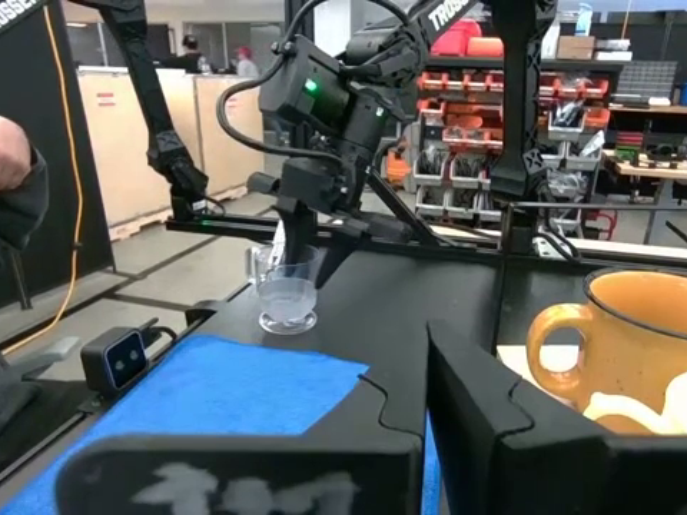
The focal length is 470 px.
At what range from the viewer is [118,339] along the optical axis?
0.42 m

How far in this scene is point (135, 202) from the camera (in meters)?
2.94

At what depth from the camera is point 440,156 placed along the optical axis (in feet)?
7.18

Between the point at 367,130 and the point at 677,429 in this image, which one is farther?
the point at 367,130

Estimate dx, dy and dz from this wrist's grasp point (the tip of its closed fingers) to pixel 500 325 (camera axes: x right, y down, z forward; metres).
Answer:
(0.168, 0.062, 0.425)

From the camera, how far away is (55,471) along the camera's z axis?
34.1 cm

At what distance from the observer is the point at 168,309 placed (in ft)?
6.91

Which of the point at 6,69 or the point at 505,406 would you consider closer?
the point at 505,406

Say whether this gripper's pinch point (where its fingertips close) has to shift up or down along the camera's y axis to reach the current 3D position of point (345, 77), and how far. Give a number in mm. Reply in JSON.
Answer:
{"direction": "up", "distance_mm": 196}

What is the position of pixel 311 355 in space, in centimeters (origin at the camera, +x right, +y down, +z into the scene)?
(-3.2, 10.2, 48.2)

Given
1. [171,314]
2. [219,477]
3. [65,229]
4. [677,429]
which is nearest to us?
[219,477]

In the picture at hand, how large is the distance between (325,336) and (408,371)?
1.473ft

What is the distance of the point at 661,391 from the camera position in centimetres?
26.6

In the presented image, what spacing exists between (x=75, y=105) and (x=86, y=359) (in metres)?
2.31

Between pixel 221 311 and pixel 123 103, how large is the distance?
2669mm

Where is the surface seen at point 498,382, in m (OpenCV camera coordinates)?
(0.024, 0.019, 0.069)

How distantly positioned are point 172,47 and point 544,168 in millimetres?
4295

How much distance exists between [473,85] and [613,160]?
755mm

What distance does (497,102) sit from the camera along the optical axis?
6.960ft

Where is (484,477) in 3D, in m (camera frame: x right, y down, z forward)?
(0.019, 0.030, 0.061)

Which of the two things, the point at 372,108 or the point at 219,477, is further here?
the point at 372,108

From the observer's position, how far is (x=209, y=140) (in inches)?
136.13

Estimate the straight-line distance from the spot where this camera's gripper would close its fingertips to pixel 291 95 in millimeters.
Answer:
353

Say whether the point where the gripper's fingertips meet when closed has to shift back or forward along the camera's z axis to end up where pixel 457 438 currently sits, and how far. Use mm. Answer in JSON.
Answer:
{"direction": "back", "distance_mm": 34}

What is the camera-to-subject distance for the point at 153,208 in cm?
307.9

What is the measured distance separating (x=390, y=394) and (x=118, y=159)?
309.7cm

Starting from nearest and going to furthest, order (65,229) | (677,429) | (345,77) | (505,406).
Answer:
(505,406) < (677,429) < (345,77) < (65,229)
